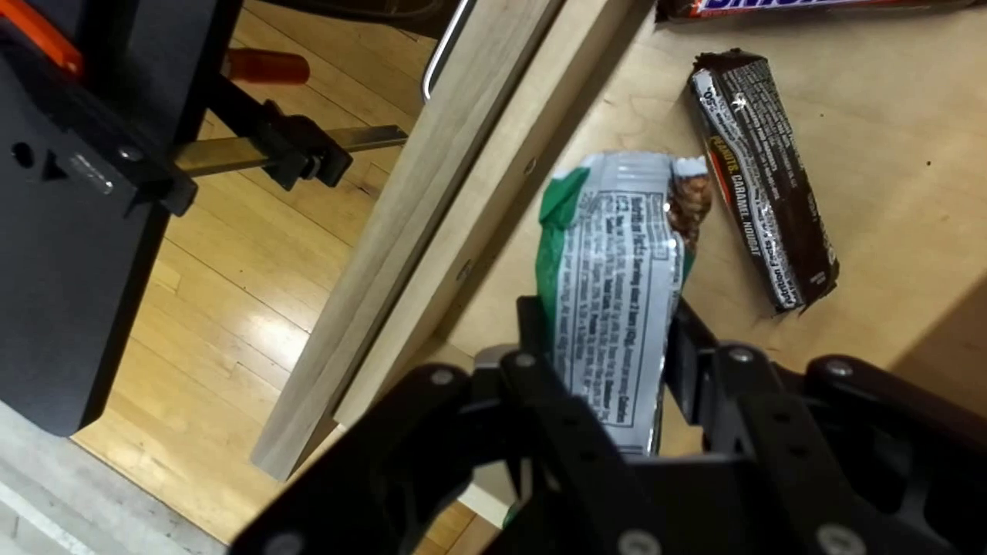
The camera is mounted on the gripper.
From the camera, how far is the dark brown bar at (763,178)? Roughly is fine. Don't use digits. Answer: Two hundred forty-two millimetres.
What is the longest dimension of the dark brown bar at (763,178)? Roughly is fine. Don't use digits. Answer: One hundred twenty millimetres.
